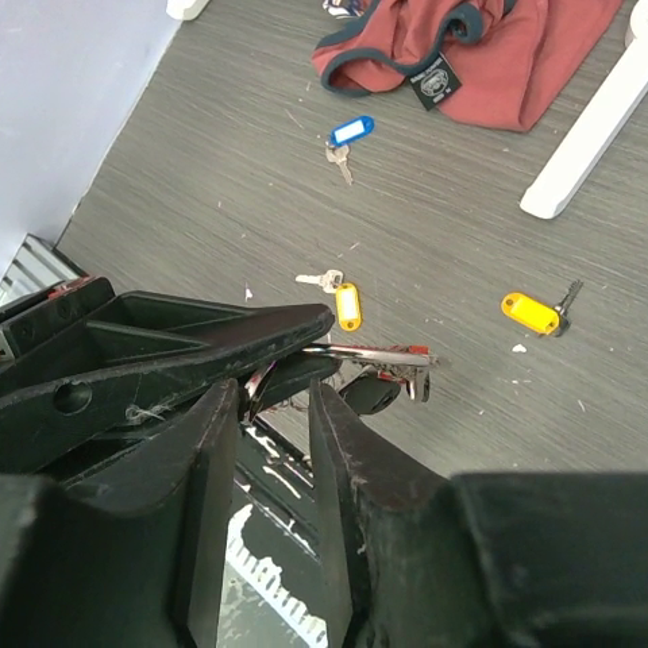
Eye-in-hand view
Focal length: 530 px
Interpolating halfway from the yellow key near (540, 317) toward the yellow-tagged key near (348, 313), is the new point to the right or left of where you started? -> left
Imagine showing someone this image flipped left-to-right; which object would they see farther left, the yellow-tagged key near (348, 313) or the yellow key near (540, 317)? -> the yellow key
